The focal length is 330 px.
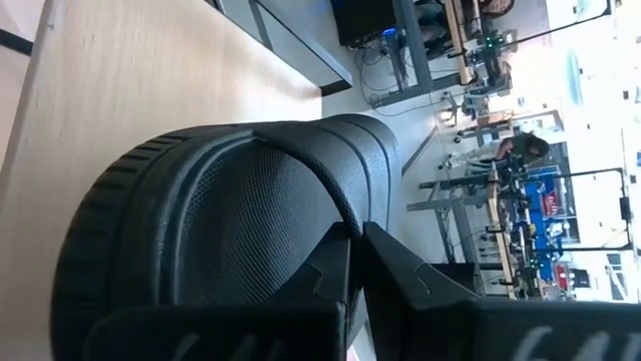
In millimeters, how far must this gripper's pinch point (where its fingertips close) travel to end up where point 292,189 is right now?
36

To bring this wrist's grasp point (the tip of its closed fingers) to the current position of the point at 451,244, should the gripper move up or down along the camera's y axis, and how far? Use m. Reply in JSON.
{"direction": "down", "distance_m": 0.657}

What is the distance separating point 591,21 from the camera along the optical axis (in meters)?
3.341

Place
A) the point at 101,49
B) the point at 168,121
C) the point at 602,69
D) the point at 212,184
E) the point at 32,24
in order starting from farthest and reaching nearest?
the point at 602,69, the point at 32,24, the point at 168,121, the point at 101,49, the point at 212,184

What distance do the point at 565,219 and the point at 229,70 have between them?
4496 mm

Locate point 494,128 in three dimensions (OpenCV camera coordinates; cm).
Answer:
(206.7, -66.0, 397.5)

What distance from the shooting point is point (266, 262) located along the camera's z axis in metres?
0.120

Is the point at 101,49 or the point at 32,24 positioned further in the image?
the point at 32,24

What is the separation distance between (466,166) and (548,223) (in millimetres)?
1122

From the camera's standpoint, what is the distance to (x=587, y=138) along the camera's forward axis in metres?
3.569

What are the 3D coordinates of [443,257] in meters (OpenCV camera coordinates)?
(1.336, 0.856, 3.704)

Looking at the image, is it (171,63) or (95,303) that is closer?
(95,303)

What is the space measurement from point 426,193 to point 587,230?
1.876 m

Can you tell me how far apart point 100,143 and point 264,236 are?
0.272 feet

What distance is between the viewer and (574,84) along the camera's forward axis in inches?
138.65

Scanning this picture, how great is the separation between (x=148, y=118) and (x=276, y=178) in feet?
0.263

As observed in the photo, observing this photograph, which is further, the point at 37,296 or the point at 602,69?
the point at 602,69

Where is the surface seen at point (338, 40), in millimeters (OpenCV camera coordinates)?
(93, -1154, 2632)

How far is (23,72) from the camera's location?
234 millimetres

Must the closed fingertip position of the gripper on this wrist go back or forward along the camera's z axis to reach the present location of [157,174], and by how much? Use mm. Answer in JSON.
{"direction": "back", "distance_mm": 20}

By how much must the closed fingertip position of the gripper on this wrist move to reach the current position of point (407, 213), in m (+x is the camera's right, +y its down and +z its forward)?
(0.822, 0.298, 3.243)

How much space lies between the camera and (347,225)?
9.7 centimetres

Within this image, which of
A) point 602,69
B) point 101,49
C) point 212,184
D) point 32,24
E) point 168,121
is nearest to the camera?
point 212,184

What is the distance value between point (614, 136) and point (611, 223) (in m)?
0.946

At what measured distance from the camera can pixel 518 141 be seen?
11.820 ft

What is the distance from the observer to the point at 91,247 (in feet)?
0.251

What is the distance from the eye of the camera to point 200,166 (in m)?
0.097
